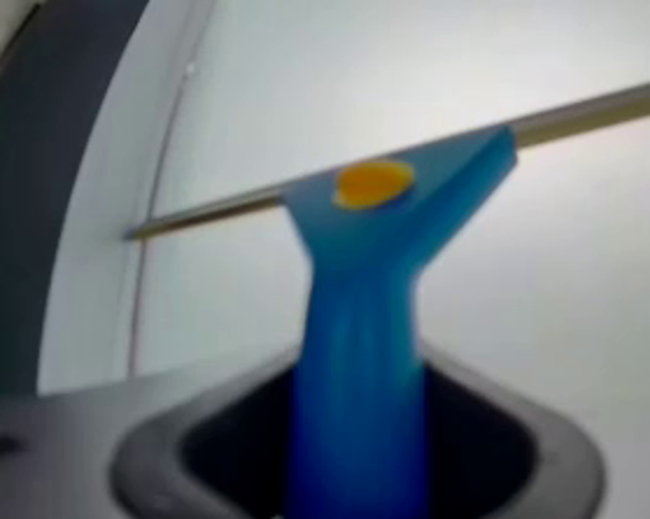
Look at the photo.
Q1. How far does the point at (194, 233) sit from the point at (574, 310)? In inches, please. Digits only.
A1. 7.1

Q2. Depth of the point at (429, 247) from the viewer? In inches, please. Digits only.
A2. 3.8

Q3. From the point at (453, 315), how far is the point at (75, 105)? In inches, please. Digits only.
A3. 9.1

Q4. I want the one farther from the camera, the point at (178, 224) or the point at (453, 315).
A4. point at (178, 224)

